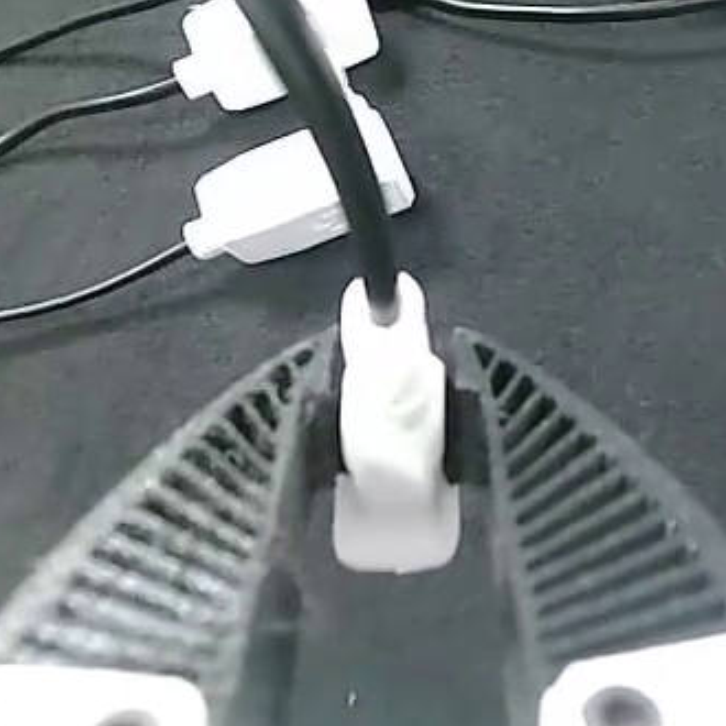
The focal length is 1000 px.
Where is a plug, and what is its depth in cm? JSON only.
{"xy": [388, 474], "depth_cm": 12.1}
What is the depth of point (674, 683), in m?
0.076
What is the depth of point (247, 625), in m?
0.082
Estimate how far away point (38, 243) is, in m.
0.278
